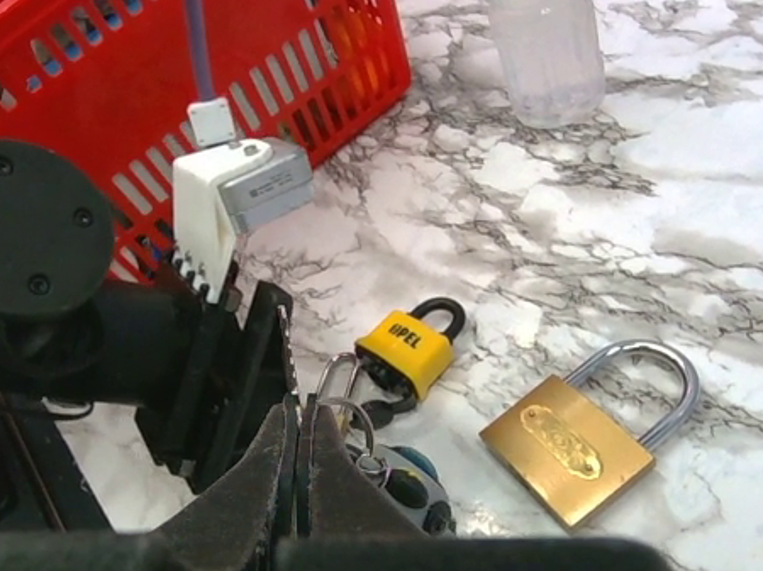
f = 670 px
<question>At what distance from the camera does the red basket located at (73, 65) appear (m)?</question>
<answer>Roughly 0.402 m.</answer>
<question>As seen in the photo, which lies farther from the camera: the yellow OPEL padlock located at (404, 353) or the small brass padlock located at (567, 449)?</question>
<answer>The yellow OPEL padlock.</answer>
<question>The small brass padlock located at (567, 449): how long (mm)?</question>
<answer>Roughly 101 mm.</answer>
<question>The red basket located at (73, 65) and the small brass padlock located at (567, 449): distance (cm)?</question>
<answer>Roughly 35.7 cm.</answer>
